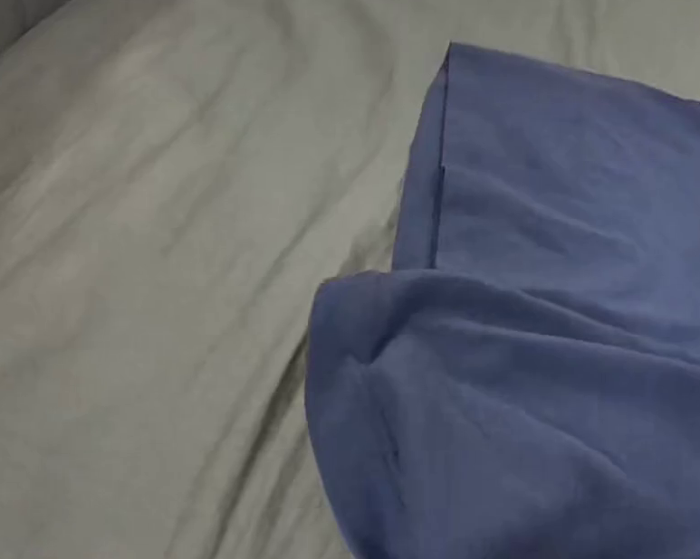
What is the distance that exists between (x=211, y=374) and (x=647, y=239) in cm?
20.8

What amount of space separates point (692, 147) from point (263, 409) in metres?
0.294

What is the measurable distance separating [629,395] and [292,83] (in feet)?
0.876

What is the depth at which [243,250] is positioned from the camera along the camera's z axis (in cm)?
23.1

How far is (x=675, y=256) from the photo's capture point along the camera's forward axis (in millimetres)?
218

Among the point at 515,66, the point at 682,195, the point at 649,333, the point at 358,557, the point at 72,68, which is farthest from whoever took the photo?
the point at 72,68

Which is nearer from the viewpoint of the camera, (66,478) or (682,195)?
(66,478)

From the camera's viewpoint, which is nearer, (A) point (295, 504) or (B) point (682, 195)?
(A) point (295, 504)

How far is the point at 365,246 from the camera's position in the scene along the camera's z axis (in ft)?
0.744

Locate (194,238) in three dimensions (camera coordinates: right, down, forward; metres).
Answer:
(-0.073, -0.021, 0.238)

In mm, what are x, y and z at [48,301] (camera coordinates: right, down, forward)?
(-144, 4, 224)

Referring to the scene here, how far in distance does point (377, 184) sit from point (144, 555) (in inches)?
7.53

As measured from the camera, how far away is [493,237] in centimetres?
22.6

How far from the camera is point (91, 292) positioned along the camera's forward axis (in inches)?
8.81

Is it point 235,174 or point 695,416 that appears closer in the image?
point 695,416

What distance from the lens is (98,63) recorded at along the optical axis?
38.2 cm

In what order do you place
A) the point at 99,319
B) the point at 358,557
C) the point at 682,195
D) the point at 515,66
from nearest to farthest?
the point at 358,557, the point at 99,319, the point at 682,195, the point at 515,66

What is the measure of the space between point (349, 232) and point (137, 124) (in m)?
0.175

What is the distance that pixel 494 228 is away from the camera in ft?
0.754

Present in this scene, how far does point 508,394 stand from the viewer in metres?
0.168

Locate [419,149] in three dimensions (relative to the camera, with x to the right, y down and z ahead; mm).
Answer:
(35, -69, 267)

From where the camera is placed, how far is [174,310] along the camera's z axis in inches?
8.35

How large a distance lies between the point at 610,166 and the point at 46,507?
1.025ft
